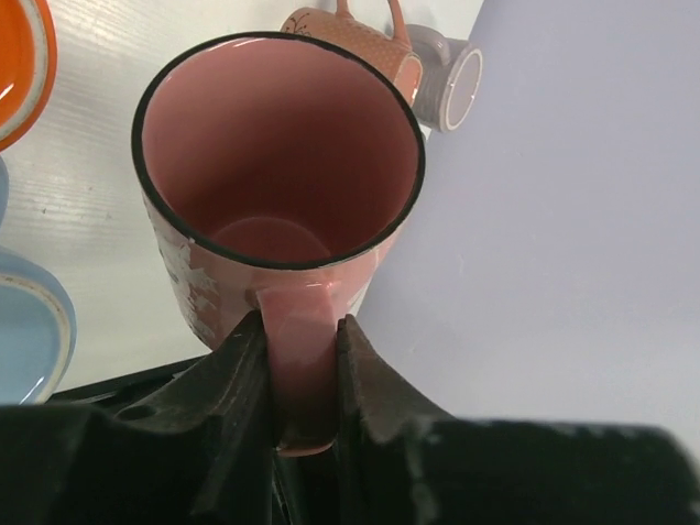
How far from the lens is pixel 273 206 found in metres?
0.19

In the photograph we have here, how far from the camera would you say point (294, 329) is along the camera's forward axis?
111 mm

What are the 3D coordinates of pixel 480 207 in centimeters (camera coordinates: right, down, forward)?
(20.7, -8.8, 77.7)

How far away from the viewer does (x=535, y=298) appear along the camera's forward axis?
0.75 m

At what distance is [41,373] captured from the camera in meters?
0.21

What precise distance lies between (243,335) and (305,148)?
7.8 cm

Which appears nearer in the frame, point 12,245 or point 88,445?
point 88,445

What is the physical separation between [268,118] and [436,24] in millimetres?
546

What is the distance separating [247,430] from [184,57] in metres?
0.10

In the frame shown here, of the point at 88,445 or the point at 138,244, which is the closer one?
the point at 88,445

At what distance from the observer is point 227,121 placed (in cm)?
15.0

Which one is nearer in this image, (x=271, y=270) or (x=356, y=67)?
(x=271, y=270)

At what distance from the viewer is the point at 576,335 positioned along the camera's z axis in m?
0.73

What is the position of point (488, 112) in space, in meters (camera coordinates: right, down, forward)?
(0.217, -0.237, 0.770)

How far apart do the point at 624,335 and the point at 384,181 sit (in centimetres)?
68.5

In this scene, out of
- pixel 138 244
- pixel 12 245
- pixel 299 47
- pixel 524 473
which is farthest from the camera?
pixel 138 244

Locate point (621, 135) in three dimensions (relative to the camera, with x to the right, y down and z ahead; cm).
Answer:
(38.4, -18.0, 69.8)

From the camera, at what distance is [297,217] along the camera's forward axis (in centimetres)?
19.0

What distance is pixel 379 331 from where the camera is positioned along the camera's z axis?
0.85 m

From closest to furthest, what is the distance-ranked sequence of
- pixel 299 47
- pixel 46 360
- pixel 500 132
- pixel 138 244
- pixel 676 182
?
pixel 299 47
pixel 46 360
pixel 138 244
pixel 676 182
pixel 500 132

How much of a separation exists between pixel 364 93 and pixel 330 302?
6.6 centimetres

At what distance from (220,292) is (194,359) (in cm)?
36.5

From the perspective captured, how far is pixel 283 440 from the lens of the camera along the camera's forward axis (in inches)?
4.14
